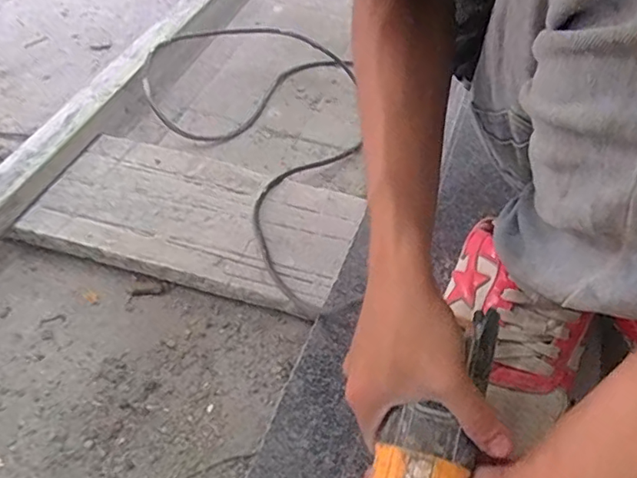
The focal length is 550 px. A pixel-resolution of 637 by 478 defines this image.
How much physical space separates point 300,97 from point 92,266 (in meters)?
0.34

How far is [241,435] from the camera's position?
465mm

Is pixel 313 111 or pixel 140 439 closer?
pixel 140 439

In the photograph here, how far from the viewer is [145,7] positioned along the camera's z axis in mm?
898

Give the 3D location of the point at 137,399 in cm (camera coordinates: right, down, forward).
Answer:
(-15.3, 13.7, 48.9)

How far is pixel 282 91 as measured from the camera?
0.76 m

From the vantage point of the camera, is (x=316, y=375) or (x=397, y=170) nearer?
(x=397, y=170)

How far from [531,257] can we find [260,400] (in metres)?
0.27

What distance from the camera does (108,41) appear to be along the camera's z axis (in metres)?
0.84

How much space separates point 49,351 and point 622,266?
0.48 m

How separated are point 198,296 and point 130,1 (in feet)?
1.92

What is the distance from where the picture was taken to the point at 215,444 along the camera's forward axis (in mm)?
462

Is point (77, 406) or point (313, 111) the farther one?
point (313, 111)

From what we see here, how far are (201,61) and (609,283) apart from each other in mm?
689

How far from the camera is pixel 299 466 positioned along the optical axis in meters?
0.40

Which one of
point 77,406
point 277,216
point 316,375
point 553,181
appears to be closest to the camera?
point 553,181

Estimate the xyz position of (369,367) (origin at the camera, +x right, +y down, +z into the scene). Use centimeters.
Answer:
(3.1, 7.6, 32.3)

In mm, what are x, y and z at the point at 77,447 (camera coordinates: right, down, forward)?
(-191, 168, 465)

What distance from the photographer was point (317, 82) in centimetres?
77.3

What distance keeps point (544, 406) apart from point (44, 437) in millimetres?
394

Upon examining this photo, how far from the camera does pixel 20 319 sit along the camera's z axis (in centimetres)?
54.4

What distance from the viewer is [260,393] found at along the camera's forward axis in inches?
19.25

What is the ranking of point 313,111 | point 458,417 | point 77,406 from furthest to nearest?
point 313,111, point 77,406, point 458,417
